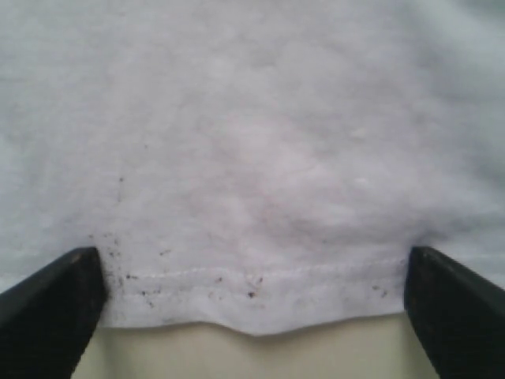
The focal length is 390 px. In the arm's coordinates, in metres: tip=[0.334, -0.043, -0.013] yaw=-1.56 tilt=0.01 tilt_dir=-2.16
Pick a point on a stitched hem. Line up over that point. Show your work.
Stitched hem: pixel (253, 280)
Going straight down, the gripper lands at: (256, 270)
Error right in the image ≈ -0.001 m
Error up in the image ≈ -0.004 m
Image right, in the arm's axes = (cos(yaw), sin(yaw)) = (cos(-1.56), sin(-1.56)) = (0.011, -1.000)
Image up, in the arm's axes = (-sin(yaw), cos(yaw)) = (1.000, 0.011)
Move = error right · image right + error up · image up = -0.001 · (0.011, -1.000) + (-0.004) · (1.000, 0.011) = (-0.004, 0.001) m
New position = tip + move = (0.334, -0.043) + (-0.004, 0.001) = (0.330, -0.042) m
Distance to move = √((-0.004)² + 0.001²) = 0.004 m
Lined up before the move (within 0.02 m)? 0.004 < 0.02, so yes
